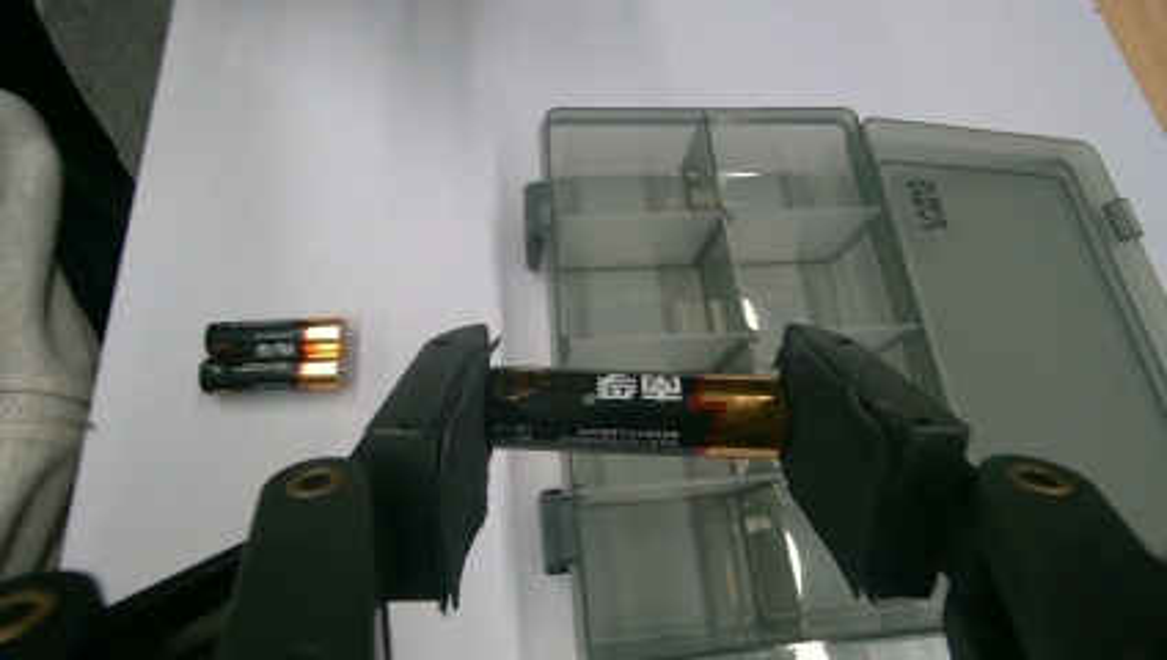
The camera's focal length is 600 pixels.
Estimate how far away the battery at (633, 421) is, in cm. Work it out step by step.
Actual span ≈ 1.1 cm
Edges: (633, 452), (635, 375)
Apparent span = sqrt((635 - 633)^2 + (452 - 375)^2) = 77 px
Distance from the camera = focal length * actual span / apparent span = 600 * 1.1 / 77 = 8.6 cm
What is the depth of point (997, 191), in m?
0.28
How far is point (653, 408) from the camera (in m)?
0.08
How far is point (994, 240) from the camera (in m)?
0.28
